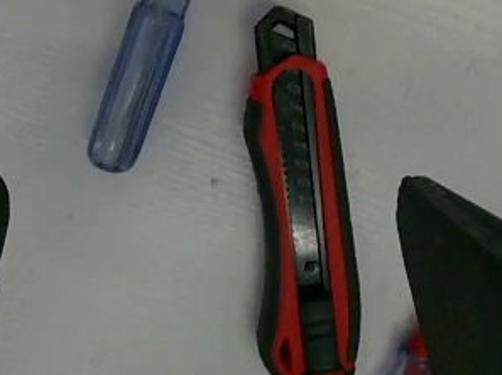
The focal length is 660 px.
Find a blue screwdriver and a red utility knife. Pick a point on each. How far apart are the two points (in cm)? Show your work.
Blue screwdriver: at (141, 75), depth ~ 22.1 cm
Red utility knife: at (303, 211), depth ~ 23.7 cm
Difference in the image plane ~ 7.4 cm
Depth difference = 23.7 - 22.1 = 1.6 cm
Total distance = sqrt(difference in the image plane**2 + depth difference**2) = sqrt(7.4**2 + 1.6**2) = 7.6 cm
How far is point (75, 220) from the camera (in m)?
0.25
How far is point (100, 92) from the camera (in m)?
0.24
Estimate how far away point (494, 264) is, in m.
0.10
